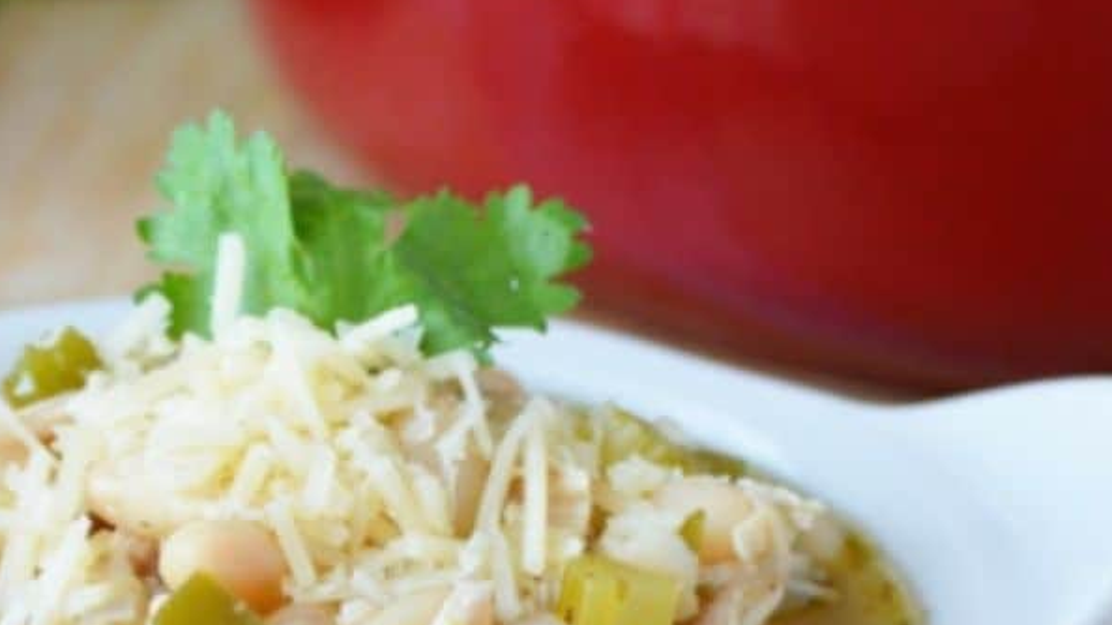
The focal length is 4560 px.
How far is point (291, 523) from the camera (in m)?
0.443
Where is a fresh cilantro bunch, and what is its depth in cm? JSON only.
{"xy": [356, 246], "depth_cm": 47.2}
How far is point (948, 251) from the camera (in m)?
0.589
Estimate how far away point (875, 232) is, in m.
0.592
